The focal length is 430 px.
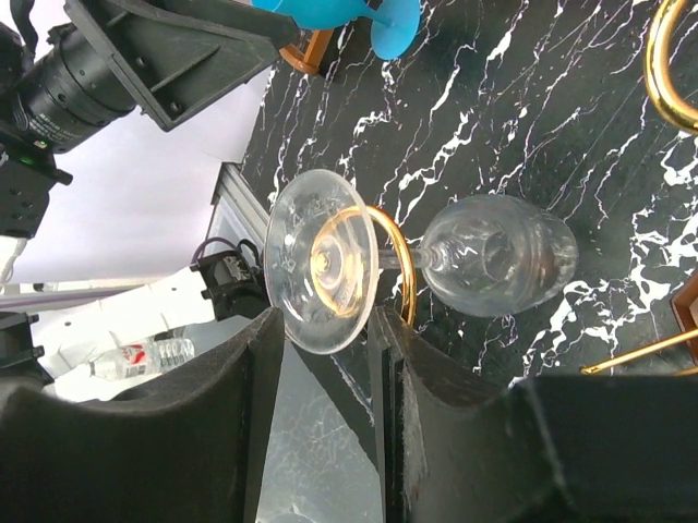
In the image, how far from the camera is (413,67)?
1.543 ft

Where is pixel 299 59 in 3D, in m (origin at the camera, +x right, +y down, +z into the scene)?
(-0.068, -0.277, 0.573)

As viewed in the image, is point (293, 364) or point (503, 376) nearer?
point (503, 376)

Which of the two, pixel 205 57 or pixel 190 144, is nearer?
pixel 205 57

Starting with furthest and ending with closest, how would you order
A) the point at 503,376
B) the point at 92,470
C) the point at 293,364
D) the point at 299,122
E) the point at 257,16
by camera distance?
the point at 293,364
the point at 299,122
the point at 503,376
the point at 257,16
the point at 92,470

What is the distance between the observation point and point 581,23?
0.341 meters

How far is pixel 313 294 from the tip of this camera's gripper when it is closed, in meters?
0.021

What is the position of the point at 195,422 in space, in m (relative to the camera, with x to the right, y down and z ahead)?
(-0.022, 0.022, 0.061)

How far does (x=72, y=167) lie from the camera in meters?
0.672

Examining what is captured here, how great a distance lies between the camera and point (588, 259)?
0.346 meters

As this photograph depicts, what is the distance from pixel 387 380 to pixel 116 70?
9.86 inches

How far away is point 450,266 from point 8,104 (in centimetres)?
31.8

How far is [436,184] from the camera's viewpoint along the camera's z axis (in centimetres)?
45.5

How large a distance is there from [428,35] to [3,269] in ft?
1.510

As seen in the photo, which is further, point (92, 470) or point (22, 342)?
point (22, 342)

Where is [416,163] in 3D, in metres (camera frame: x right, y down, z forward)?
(0.073, -0.112, 0.474)

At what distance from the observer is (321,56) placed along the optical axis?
57.6cm

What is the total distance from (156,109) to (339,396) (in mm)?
443

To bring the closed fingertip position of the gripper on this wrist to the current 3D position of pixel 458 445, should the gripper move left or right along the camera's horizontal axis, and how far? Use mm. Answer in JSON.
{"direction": "right", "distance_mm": 21}

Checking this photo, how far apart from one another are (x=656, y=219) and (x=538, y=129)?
4.75 inches

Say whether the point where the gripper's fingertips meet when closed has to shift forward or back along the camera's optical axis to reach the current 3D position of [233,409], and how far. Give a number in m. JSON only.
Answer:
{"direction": "back", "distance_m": 0.068}

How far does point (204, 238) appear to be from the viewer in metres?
0.911

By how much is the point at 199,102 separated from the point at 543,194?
28.5 cm

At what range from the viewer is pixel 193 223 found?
871mm

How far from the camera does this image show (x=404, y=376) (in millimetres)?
86

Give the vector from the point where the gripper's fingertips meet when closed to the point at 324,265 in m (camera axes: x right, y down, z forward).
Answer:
(-0.002, -0.017, 0.017)

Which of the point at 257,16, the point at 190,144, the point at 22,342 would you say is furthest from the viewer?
the point at 190,144
